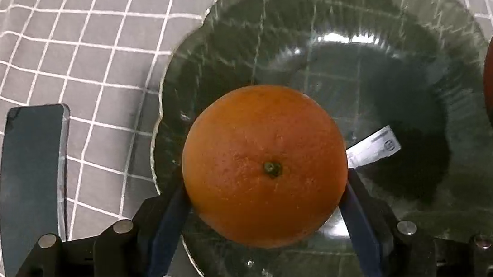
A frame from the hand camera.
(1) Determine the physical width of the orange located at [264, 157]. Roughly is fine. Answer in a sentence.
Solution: I'd put it at 6 centimetres.
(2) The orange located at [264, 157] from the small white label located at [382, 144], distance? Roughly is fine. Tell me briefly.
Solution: Close to 13 centimetres.
